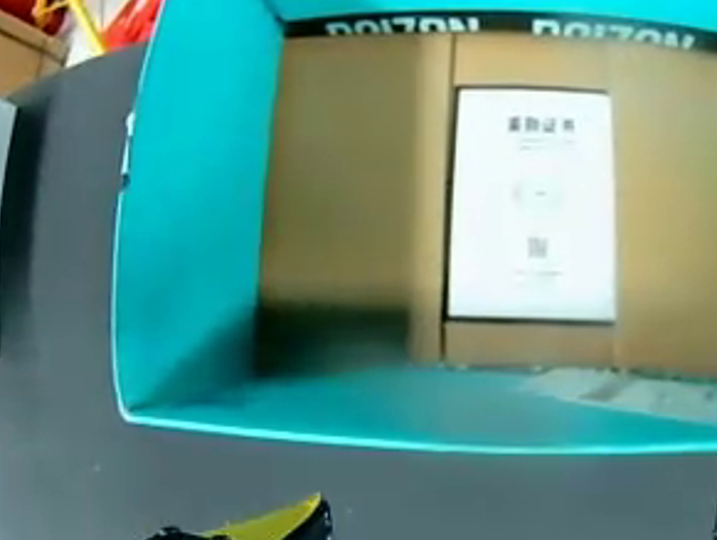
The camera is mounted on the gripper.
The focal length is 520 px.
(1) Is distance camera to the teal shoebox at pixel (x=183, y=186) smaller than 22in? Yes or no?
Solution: yes
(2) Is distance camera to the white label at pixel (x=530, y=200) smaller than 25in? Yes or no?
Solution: yes
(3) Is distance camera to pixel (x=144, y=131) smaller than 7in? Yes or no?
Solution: no
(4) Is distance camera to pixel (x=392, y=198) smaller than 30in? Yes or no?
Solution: yes
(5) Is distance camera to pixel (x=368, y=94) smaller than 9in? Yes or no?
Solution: no
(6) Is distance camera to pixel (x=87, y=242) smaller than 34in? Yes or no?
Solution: yes
